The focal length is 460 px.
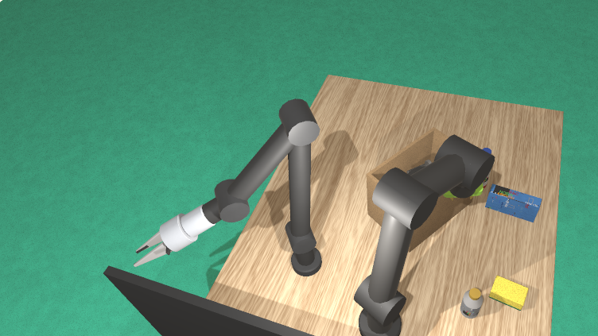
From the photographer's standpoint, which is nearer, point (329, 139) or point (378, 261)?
point (378, 261)

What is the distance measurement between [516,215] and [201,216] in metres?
1.021

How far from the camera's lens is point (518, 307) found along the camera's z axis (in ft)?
4.303

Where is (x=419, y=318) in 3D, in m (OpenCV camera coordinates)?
(0.350, 0.439, 1.345)

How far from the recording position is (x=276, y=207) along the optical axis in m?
1.674

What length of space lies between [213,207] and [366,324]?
21.97 inches

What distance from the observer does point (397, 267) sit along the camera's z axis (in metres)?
1.067

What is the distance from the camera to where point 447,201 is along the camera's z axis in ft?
4.695

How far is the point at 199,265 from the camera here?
7.817 ft

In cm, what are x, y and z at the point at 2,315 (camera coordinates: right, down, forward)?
(-144.8, 72.3, 235.1)

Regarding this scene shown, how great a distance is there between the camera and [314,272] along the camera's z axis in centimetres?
147.0

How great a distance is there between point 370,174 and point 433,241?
31.6cm

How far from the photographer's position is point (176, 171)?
283.1cm

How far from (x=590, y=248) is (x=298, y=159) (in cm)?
178.1

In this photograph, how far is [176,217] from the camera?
1.180m

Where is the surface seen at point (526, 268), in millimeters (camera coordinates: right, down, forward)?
(696, 309, 1397)

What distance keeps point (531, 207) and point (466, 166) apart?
0.594 meters

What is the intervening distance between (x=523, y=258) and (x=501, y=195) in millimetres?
205

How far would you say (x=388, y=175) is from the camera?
3.131 feet
